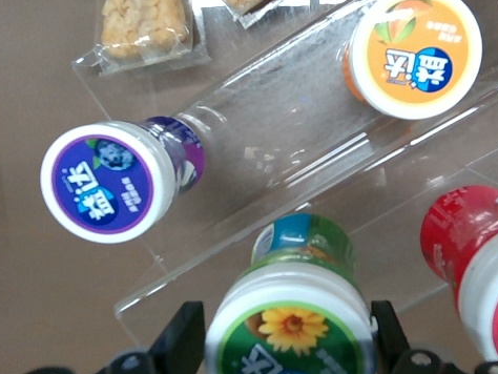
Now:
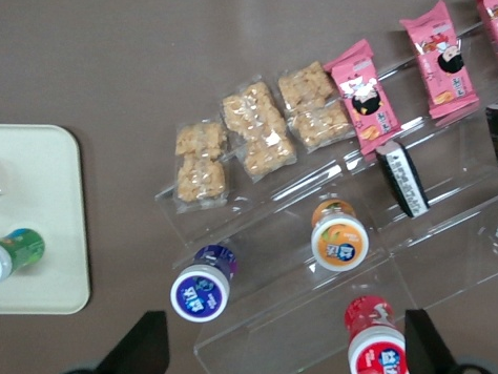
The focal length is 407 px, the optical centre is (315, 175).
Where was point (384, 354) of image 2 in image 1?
out of view
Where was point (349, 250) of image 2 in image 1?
[439, 65]
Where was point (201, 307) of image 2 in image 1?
[108, 209]
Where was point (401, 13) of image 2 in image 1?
out of view
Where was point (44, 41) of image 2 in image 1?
out of view
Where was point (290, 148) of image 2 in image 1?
out of view
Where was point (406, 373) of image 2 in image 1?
out of view
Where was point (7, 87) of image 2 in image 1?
out of view
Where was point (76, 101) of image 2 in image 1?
out of view
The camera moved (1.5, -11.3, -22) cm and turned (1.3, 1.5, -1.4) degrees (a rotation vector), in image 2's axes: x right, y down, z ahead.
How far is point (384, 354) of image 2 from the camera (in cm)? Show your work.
Match in image 1: out of view, so can't triangulate
Depth ≈ 34.3 cm
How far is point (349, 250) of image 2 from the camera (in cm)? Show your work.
Match in image 1: (439, 65)
Lens distortion: small
Without the rotation = (439, 65) rotated by (-1.3, -1.5, 1.4) degrees = (429, 79)
Disparity in y = 79 - 250 = -171 px
Pixels from centre = 79 - 175 = -96 px
Depth = (focal length × move down - pixels from centre × move ahead) / disparity = (407 × (-11.3) - (-96) × (-22)) / (-171) = (-4599.1 - 2112) / (-171) = -6711.1 / (-171) = 39.2 cm
